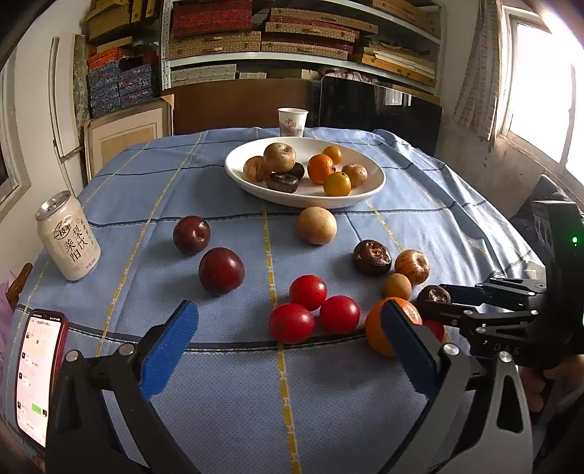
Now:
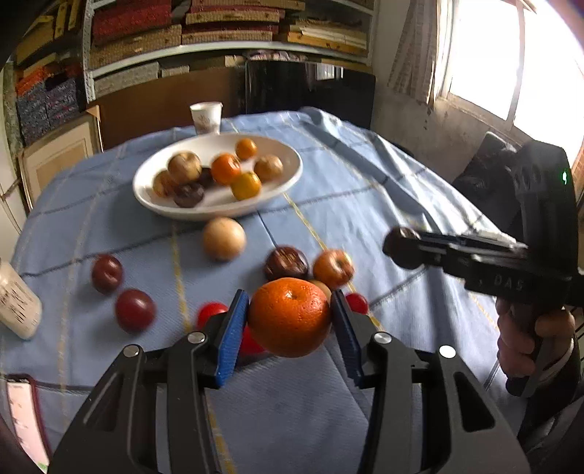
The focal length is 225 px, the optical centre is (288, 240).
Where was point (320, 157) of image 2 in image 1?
[395, 175]
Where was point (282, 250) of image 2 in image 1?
[371, 243]
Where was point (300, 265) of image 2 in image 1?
[386, 258]
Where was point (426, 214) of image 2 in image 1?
[485, 241]
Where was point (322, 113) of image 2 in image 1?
[395, 137]
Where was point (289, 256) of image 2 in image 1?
[378, 249]
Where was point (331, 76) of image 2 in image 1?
[399, 102]
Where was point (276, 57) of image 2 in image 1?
[350, 76]
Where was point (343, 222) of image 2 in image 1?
[417, 234]
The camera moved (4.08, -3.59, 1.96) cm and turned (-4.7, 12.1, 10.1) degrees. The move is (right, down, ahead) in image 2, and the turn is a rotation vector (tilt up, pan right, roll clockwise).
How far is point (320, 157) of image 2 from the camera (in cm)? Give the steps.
Same point in image 1: (395, 175)
Lens distortion: too large to triangulate
Depth by eye ≈ 42.0 cm
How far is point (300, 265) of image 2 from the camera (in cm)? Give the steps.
Same point in image 1: (386, 258)
Lens distortion: too large to triangulate
Depth by eye ≈ 20.4 cm
